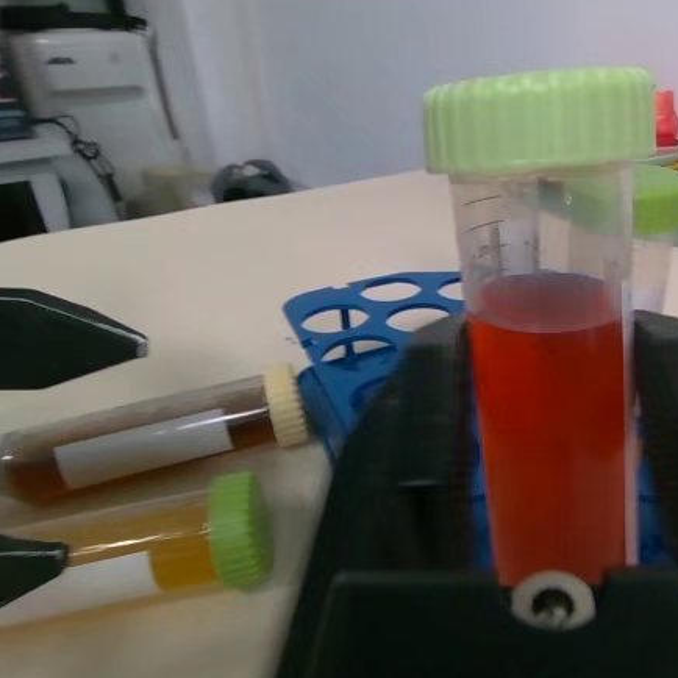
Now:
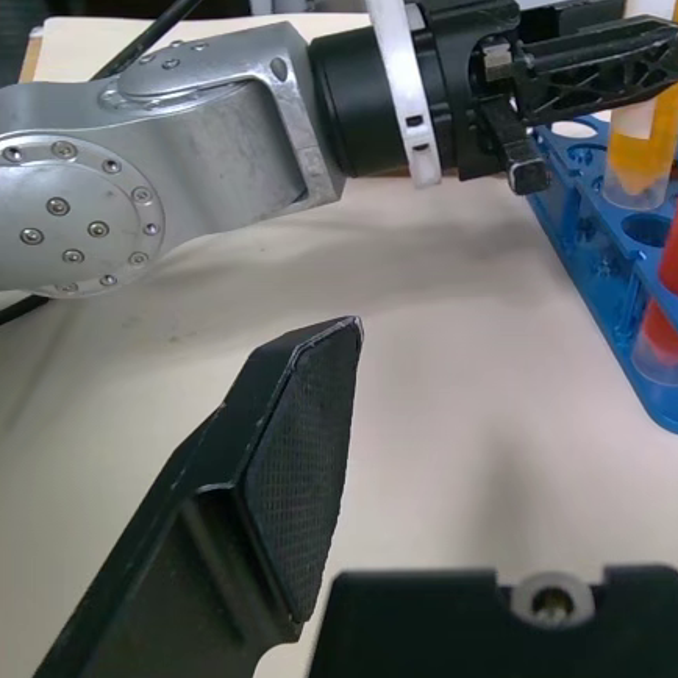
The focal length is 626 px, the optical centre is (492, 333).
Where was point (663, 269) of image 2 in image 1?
hidden
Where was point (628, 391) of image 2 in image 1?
out of view
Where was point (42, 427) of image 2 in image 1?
out of view
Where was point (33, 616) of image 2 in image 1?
out of view
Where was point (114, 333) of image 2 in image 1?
out of view
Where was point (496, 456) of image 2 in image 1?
out of view
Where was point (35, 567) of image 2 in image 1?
out of view
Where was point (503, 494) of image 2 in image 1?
out of view
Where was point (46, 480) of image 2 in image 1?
out of view
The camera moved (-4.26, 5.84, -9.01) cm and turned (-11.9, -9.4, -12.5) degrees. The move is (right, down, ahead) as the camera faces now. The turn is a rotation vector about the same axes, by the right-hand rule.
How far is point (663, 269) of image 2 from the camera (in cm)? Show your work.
Match in image 1: hidden, so can't triangulate
Depth by eye ≈ 21.1 cm
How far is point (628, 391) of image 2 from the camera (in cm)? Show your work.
Match in image 1: out of view, so can't triangulate
Depth by eye ≈ 23.8 cm
